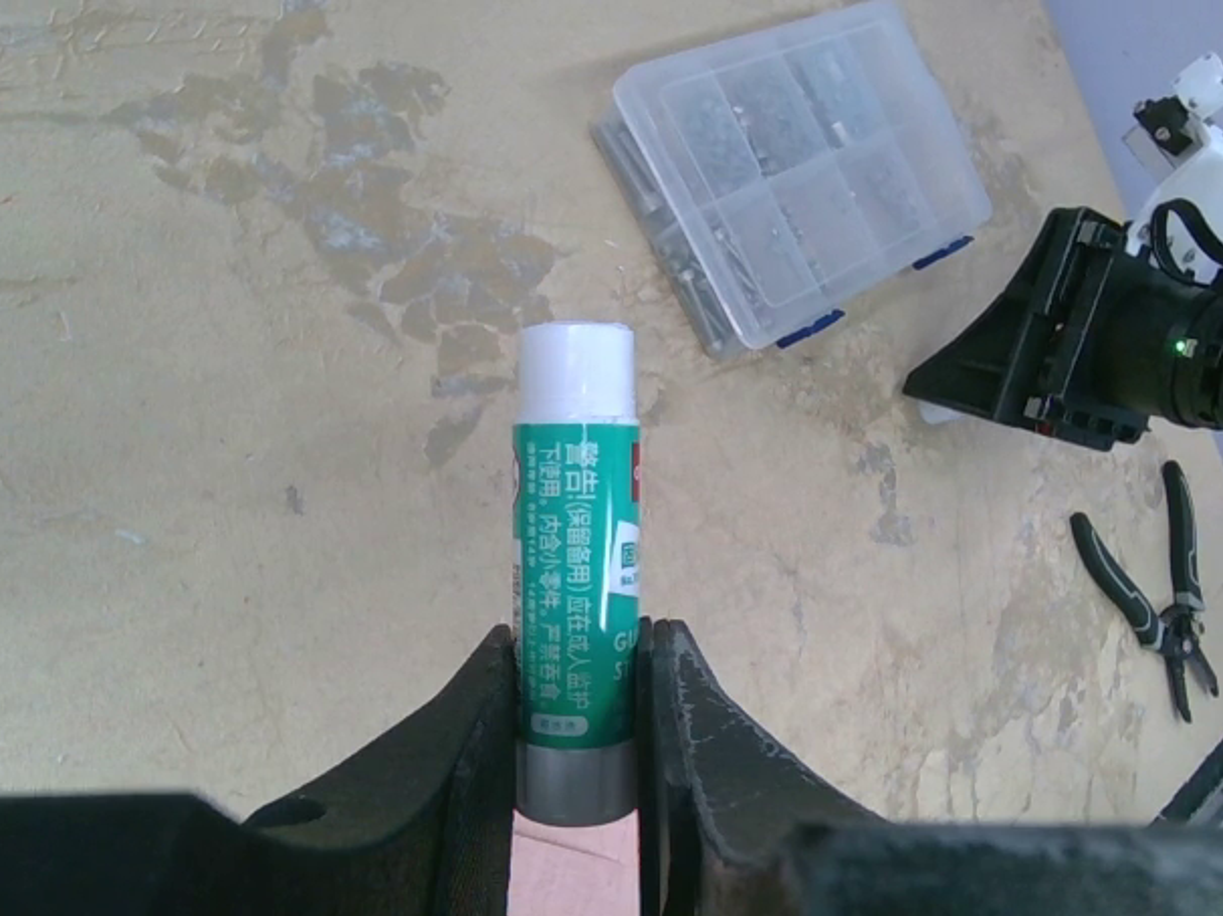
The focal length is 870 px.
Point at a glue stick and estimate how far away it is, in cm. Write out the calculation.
Position in the image: (578, 432)
Edge pixels: (576, 323), (576, 826)
Size in the image = 826 − 323 = 503 px
Actual size ≈ 7.3 cm
Depth = focal length × actual size ÷ size in the image = 870 × 7.3 ÷ 503 = 12.6 cm
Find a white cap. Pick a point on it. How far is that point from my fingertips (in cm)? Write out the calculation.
Where the fingertips would meet: pixel (595, 634), depth ≈ 14.8 cm
White cap: pixel (574, 354), depth ≈ 12.4 cm
Forward = object depth − fingertip depth = 12.4 − 14.8 = -2.4 cm
Right of the fingertips ≈ -0.2 cm
Down from the fingertips ≈ -4.4 cm
Total distance = √(forward² + right² + down²) = √((-2.4)² + (-0.2)² + (-4.4)²) = 5.0 cm
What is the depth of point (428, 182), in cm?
36.4
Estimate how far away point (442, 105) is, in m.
0.373
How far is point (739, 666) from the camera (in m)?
0.401
